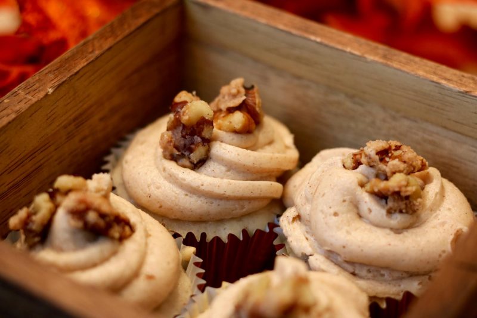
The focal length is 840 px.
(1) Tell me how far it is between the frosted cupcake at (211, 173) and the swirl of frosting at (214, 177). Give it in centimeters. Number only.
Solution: 0.2
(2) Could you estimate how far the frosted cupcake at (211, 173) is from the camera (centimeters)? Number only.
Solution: 29.7
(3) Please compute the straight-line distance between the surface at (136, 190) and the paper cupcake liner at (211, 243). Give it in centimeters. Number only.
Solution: 3.4
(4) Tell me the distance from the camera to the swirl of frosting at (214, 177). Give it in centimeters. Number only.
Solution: 29.7
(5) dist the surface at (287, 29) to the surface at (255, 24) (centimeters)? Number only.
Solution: 1.4
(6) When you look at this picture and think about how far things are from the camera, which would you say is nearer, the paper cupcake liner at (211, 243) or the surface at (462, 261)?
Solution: surface at (462, 261)
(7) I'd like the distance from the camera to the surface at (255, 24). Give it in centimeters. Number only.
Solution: 33.9
